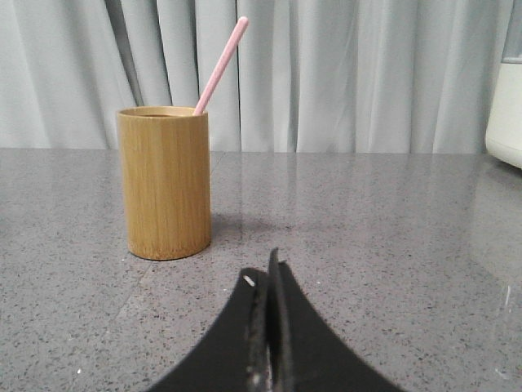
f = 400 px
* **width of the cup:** 0.08 m.
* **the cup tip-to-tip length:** 0.15 m.
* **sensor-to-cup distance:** 0.34 m.
